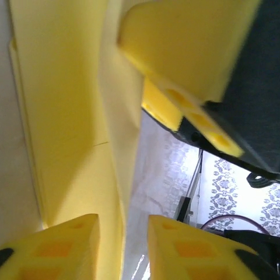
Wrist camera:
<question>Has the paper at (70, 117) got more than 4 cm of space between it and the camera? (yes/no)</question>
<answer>Yes</answer>
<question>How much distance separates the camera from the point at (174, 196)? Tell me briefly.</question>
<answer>It's about 33.9 cm away.</answer>
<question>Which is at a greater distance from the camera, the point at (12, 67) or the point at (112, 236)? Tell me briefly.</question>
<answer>The point at (112, 236) is further away.</answer>
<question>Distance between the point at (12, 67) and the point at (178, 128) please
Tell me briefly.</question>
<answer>Looks like 9.4 cm.</answer>
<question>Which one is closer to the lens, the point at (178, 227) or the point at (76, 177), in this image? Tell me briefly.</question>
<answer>The point at (178, 227), I think.</answer>
